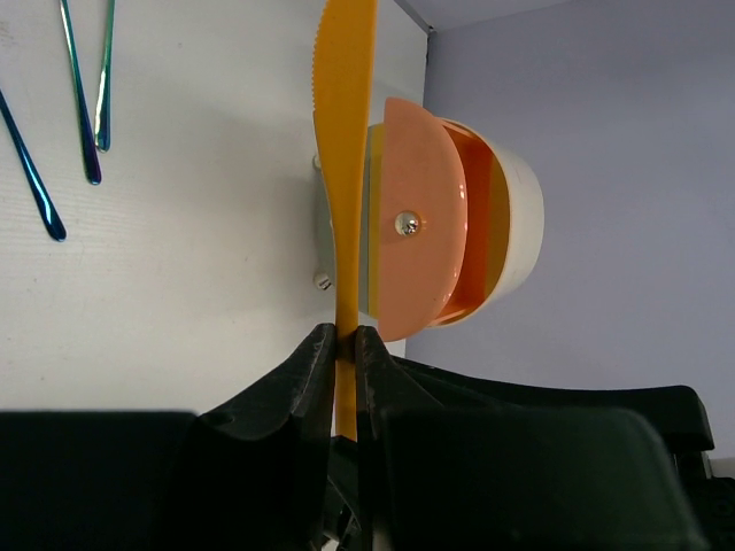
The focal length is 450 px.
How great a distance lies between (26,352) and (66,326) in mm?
31

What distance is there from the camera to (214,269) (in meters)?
0.45

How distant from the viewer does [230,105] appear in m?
0.45

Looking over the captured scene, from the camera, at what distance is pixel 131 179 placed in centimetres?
37.3

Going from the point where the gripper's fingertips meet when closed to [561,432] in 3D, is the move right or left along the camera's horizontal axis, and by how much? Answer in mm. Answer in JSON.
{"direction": "right", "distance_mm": 20}

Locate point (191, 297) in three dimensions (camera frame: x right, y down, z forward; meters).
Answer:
(-0.166, 0.015, 0.433)

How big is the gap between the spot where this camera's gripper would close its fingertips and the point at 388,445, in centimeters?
10.8

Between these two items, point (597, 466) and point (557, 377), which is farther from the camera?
point (557, 377)

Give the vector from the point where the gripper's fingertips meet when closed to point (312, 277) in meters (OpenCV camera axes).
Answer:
(-0.059, -0.024, 0.433)

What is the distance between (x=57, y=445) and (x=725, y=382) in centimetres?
79.8

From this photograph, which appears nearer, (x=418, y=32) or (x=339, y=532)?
(x=339, y=532)

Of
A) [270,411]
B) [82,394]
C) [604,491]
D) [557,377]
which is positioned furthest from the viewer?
[557,377]

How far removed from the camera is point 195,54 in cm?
41.1

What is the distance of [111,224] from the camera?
1.194 ft

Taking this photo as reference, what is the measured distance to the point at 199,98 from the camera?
0.42m

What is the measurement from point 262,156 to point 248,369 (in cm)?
23.6

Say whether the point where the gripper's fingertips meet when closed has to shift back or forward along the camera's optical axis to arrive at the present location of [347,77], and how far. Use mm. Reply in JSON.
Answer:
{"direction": "back", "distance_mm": 48}

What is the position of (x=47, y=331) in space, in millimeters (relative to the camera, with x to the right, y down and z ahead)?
(-235, 36, 331)

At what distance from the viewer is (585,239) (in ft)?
2.32

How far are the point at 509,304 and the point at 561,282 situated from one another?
0.301 feet

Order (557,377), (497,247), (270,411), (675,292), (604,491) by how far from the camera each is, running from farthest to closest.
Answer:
(557,377) → (675,292) → (497,247) → (270,411) → (604,491)

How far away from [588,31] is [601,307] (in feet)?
1.42

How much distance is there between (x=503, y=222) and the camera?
439mm

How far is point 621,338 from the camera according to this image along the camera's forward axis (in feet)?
2.25

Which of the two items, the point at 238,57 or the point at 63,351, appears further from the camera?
the point at 238,57

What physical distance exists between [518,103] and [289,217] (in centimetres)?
47.1

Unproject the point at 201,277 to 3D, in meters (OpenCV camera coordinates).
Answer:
(-0.158, -0.005, 0.441)
